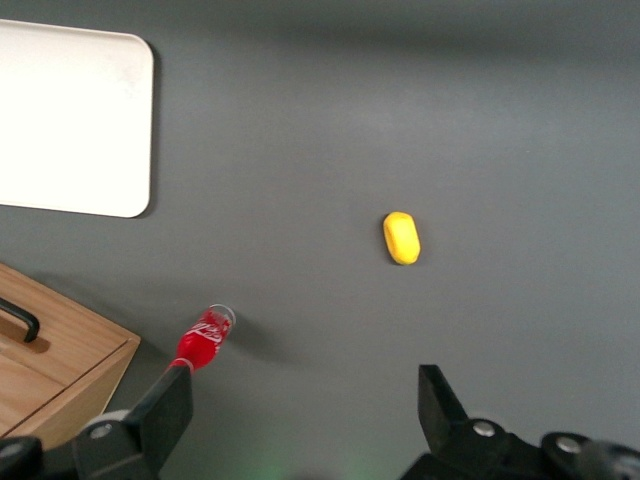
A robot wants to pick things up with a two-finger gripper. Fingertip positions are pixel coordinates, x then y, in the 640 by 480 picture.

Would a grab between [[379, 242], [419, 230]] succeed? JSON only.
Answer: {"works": true}

